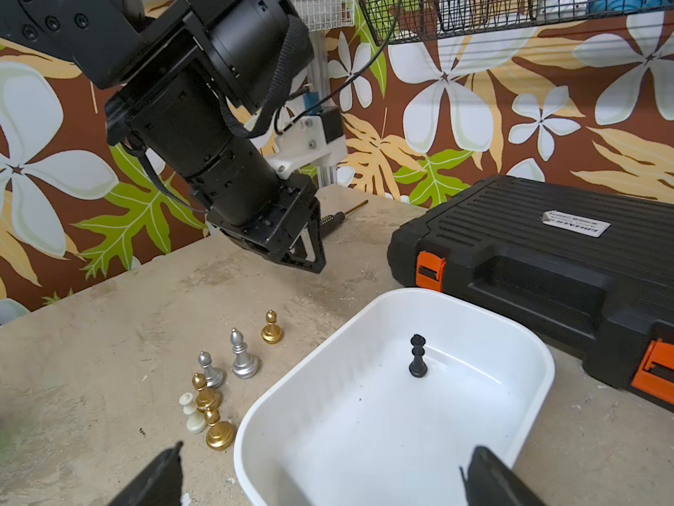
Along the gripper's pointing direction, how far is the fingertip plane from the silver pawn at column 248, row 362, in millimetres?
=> approx. 234 mm
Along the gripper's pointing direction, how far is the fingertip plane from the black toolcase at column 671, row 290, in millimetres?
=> approx. 200 mm
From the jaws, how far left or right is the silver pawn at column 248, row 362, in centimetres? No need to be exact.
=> 8 cm to the left
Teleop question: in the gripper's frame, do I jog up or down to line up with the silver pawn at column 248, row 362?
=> down
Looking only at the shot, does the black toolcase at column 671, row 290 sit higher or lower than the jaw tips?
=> higher
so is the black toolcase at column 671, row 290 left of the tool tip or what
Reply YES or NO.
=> NO
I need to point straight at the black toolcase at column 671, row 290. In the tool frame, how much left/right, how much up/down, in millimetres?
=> 304 mm to the right / 60 mm down
